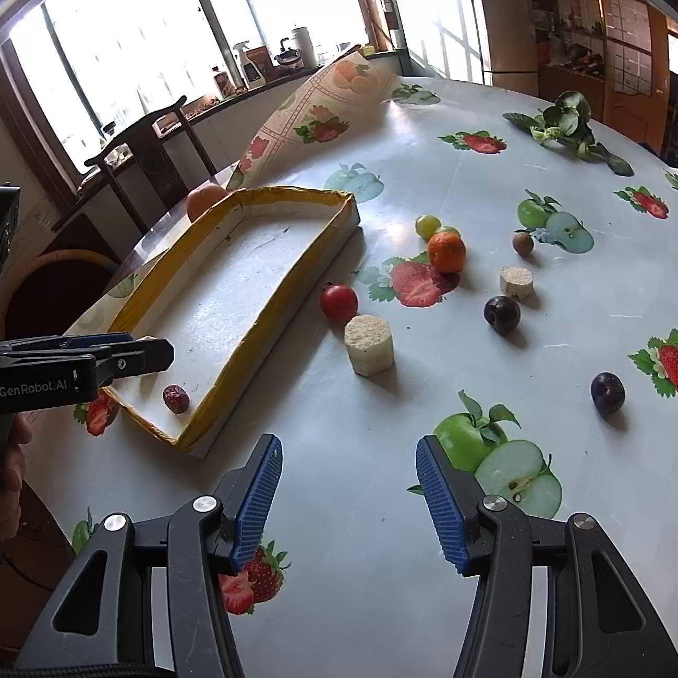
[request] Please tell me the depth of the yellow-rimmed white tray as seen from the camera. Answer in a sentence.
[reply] From the lens, the yellow-rimmed white tray is about 24.7 centimetres away.
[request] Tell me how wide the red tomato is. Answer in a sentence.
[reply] The real width of the red tomato is roughly 3.0 centimetres.
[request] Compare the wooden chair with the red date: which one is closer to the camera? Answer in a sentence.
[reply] Measured from the camera, the closer of the wooden chair and the red date is the red date.
